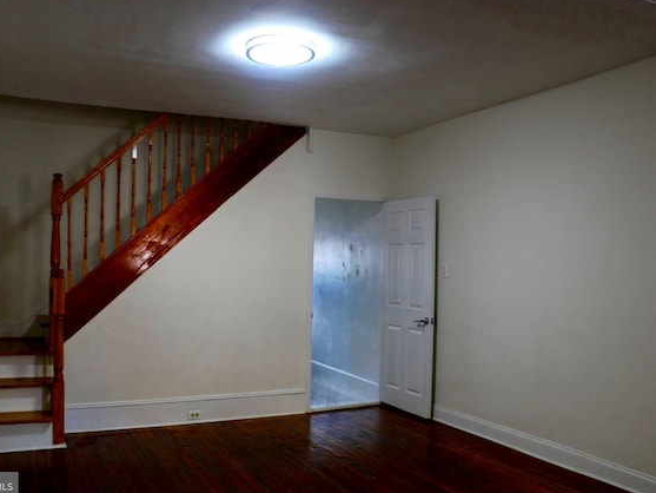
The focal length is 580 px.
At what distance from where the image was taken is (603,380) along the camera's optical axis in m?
3.86

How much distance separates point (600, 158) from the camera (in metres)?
3.95

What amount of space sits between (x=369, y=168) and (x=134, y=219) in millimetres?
2358

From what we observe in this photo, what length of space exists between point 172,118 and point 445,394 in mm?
3573

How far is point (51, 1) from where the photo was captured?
2.88 meters

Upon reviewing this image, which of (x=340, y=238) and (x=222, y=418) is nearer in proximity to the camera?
(x=222, y=418)

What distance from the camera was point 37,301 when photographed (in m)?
5.24

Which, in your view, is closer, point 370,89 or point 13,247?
point 370,89

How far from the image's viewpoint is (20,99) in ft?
16.9

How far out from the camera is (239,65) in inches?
150

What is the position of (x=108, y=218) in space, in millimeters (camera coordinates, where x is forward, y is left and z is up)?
(5450, 2066, 261)

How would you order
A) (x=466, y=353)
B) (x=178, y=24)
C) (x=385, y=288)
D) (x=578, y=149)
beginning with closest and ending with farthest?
(x=178, y=24) → (x=578, y=149) → (x=466, y=353) → (x=385, y=288)

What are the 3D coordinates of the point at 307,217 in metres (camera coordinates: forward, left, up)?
(5.64, 0.19, 0.28)

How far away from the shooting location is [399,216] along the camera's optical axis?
5719 millimetres

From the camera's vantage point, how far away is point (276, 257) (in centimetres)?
550

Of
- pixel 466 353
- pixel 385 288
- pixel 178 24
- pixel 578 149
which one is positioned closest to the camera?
pixel 178 24

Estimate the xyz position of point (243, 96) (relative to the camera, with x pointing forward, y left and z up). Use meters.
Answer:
(4.54, 0.66, 1.17)

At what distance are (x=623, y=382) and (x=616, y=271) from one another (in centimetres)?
70

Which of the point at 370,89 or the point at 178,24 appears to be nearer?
the point at 178,24

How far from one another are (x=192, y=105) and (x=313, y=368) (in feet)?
12.6

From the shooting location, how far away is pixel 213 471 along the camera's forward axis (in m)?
3.92

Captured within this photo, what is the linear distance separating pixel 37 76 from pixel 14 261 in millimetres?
1874

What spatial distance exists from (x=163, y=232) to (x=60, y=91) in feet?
4.47
